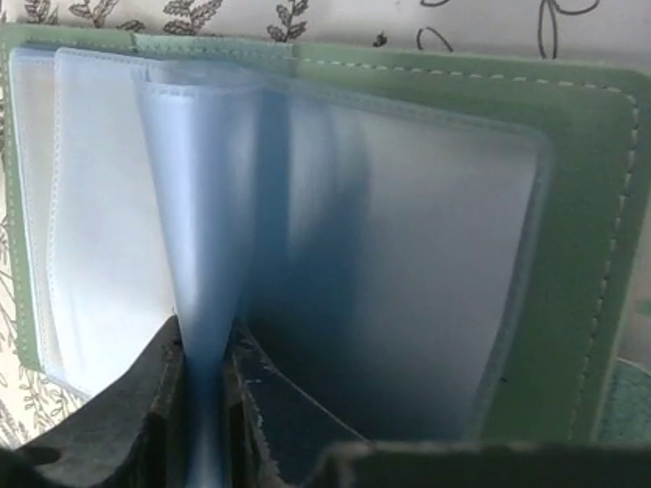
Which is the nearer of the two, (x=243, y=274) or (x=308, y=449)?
(x=308, y=449)

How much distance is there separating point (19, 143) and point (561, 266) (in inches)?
5.60

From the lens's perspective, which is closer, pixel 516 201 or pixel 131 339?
pixel 516 201

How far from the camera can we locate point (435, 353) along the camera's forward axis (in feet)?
0.396

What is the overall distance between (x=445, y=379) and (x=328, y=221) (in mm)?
34

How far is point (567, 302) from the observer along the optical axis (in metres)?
0.108

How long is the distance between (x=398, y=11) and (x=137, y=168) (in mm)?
68

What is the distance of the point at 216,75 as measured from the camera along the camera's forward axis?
0.126 metres

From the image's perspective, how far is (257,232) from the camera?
13.2 centimetres

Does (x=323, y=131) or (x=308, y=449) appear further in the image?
(x=323, y=131)

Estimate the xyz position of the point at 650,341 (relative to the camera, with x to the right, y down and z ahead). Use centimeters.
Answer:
(4.6, 1.4, 10.5)

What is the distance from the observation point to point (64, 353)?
0.605ft

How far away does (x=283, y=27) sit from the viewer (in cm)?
12.6

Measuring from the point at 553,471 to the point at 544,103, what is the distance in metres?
0.078

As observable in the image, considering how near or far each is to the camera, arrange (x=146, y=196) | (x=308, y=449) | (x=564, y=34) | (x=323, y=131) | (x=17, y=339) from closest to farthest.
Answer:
(x=308, y=449)
(x=564, y=34)
(x=323, y=131)
(x=146, y=196)
(x=17, y=339)

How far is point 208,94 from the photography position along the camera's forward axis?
0.117 metres

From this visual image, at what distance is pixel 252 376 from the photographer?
105 millimetres

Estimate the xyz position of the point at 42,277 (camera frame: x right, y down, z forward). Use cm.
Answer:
(-8.3, 1.0, 18.7)

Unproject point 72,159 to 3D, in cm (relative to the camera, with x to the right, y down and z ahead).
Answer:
(-6.3, -2.1, 16.0)

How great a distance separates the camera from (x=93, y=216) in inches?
6.33

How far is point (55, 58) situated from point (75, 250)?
0.162 ft

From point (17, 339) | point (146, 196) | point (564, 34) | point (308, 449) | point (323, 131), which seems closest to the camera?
point (308, 449)
